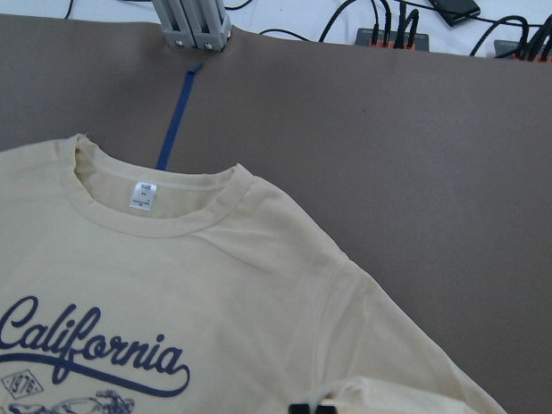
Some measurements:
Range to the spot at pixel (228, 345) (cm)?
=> 32.9 cm
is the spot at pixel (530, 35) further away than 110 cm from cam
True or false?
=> False
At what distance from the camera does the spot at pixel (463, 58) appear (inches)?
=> 16.5 in
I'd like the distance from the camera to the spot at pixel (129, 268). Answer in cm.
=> 36.5 cm
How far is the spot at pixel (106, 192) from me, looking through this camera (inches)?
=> 15.6 in
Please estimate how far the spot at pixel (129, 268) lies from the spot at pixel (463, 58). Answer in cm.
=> 38.3 cm
